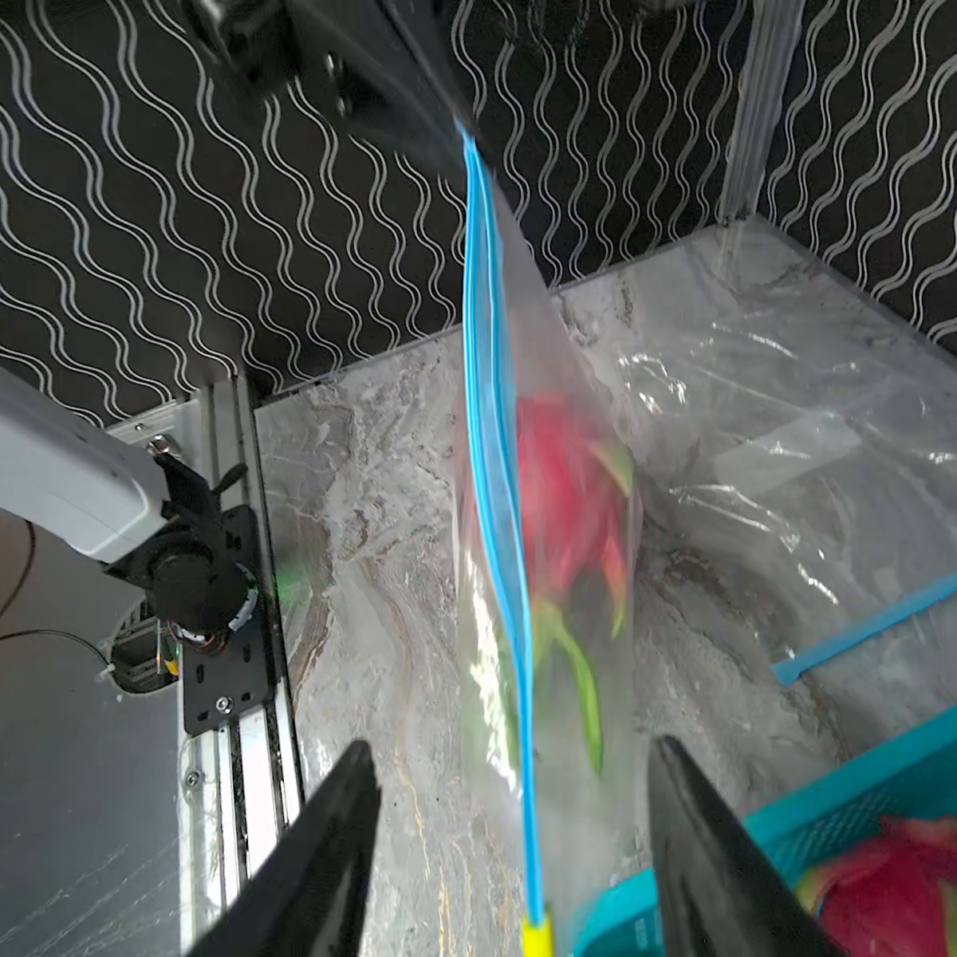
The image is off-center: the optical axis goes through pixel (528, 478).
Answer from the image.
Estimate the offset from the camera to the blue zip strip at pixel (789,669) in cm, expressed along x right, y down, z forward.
(21.0, 14.2, 40.9)
